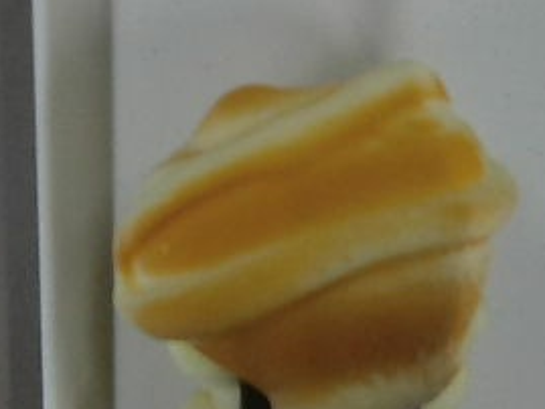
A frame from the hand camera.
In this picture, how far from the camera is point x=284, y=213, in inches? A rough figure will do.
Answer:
Somewhere near 5 inches.
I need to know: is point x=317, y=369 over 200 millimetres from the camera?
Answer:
No.
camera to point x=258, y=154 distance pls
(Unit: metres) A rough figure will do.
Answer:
0.13 metres.
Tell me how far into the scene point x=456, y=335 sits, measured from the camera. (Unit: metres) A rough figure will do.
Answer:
0.13 metres from the camera.
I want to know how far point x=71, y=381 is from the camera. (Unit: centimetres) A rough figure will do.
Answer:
That's 19 centimetres.
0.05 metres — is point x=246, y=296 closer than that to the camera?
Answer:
No.
